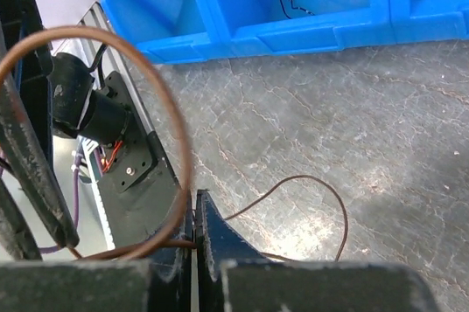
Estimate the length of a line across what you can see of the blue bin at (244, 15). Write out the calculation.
True size ≈ 16.2 cm
Opposite edges: (197, 2), (388, 2)
Apparent size = 388 - 197 = 191 px
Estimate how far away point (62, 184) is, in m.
0.535
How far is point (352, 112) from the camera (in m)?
0.297
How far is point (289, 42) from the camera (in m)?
0.309
